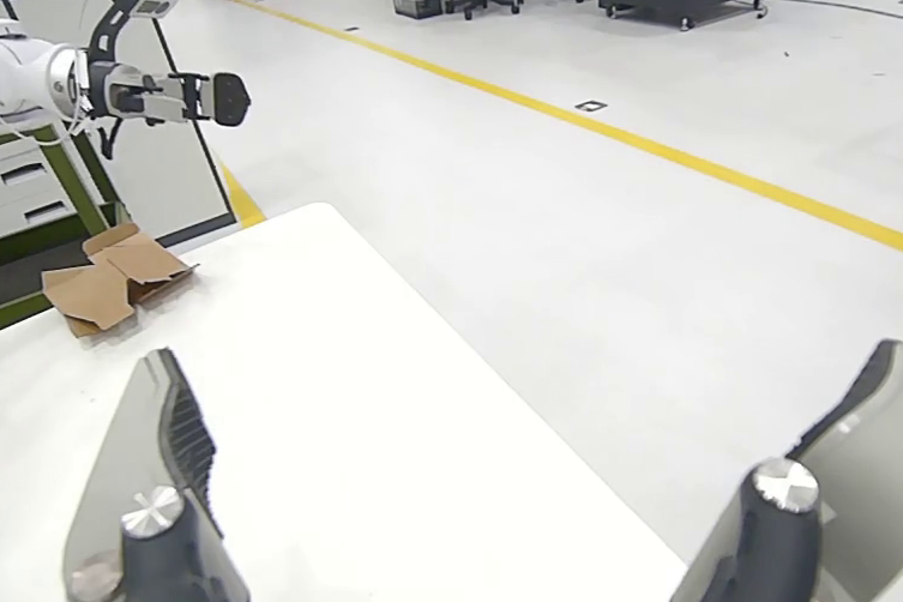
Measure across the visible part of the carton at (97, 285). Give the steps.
Actual size ≈ 13.9 cm
Endpoints: (62, 312), (157, 242)
Size in the image = √((157 - 62)² + (312 - 242)²) = 118 px
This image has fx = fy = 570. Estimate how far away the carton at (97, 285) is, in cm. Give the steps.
Distance from the camera = focal length · actual size / size in the image = 570 · 13.9 / 118 = 67.1 cm
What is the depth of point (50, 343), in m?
0.64
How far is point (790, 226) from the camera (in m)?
1.79
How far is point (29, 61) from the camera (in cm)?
55.7
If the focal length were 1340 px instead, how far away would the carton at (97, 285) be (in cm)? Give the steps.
Distance from the camera = focal length · actual size / size in the image = 1340 · 13.9 / 118 = 157.8 cm
